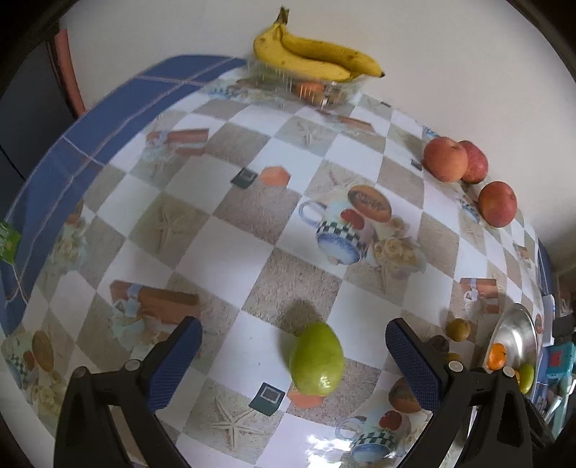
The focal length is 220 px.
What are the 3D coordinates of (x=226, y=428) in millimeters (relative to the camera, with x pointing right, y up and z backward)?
(-51, -137, -127)

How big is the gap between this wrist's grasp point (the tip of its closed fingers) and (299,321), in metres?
0.044

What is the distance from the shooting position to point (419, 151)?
0.289 m

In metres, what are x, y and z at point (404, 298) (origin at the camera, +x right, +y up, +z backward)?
(0.109, -0.044, -0.191)

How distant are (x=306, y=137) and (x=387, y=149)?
0.118 metres

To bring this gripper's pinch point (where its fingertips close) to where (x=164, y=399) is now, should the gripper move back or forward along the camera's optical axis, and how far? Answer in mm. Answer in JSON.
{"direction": "back", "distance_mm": 71}

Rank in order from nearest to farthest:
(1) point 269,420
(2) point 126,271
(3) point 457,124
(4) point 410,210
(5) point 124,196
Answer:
(1) point 269,420, (2) point 126,271, (5) point 124,196, (4) point 410,210, (3) point 457,124

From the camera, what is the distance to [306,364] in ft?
0.422

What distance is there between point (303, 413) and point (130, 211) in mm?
245

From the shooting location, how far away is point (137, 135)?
21.7 centimetres

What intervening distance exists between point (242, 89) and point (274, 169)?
20.1 cm

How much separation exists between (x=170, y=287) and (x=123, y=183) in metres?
0.143

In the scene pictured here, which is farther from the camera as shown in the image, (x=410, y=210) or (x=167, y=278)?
(x=410, y=210)

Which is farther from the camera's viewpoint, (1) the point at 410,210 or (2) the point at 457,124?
(2) the point at 457,124

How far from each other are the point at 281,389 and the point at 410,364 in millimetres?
106

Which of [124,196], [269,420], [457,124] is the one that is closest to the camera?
[269,420]

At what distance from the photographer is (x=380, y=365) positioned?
16.4 centimetres

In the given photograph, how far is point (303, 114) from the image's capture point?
26.5 cm

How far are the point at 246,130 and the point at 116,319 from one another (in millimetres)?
249

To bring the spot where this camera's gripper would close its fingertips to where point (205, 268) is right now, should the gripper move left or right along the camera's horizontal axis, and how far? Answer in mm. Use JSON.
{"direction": "left", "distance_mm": 71}

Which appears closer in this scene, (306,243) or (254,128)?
(306,243)

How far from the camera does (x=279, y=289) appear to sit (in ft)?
0.580

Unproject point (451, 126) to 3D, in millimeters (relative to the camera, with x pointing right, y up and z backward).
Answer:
(313, 248, -295)

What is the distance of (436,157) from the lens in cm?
24.0

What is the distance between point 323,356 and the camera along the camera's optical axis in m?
0.130

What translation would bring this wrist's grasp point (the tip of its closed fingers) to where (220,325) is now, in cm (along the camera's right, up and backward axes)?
(-5.5, -2.2, -2.8)

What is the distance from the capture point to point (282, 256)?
0.187 metres
